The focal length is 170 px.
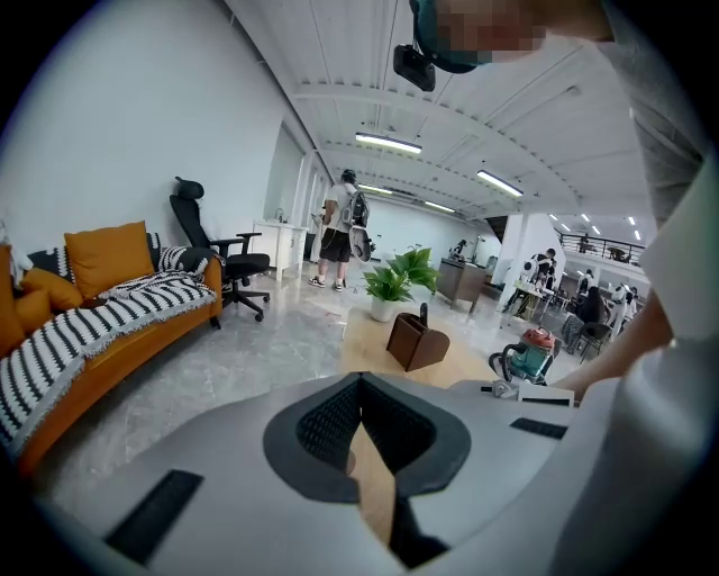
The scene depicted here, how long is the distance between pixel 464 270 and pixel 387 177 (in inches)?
158.13

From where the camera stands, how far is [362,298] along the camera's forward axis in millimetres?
2271

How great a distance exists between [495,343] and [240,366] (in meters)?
2.452

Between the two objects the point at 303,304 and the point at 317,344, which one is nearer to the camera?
the point at 317,344

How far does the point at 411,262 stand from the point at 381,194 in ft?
17.324

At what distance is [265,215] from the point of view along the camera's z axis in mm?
2433

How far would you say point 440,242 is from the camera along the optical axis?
5058 millimetres

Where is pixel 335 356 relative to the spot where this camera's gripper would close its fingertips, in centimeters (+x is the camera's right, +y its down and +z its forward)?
(-15.5, 38.2, 97.6)

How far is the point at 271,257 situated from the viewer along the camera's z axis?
2.192m

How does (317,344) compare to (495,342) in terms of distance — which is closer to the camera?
(317,344)

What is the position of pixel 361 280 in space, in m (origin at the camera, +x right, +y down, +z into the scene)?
(0.072, -0.195, 3.218)

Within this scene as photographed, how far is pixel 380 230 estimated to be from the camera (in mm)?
5158

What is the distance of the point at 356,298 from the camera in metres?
2.234

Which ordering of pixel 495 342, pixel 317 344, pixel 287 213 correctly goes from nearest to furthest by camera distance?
1. pixel 317 344
2. pixel 495 342
3. pixel 287 213

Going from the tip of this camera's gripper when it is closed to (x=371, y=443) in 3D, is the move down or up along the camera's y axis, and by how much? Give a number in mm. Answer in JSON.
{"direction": "down", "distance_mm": 196}

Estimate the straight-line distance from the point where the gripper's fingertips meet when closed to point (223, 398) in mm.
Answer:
901

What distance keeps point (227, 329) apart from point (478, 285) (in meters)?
3.206

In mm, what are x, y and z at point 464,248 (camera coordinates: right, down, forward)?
(3528, -1414, 4965)

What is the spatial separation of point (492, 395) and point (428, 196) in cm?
597.3

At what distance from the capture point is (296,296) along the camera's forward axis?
190.2 centimetres

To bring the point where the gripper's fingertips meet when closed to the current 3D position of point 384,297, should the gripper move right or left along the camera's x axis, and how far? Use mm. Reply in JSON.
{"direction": "right", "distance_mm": 93}

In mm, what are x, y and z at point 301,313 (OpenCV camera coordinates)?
(-523, 210, 1542)

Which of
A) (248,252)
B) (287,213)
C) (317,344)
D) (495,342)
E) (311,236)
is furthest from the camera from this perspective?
(311,236)

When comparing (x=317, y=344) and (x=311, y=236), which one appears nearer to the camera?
(x=317, y=344)

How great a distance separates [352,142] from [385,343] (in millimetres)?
4351

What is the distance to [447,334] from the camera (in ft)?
2.138

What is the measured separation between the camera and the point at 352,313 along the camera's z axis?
2.264 ft
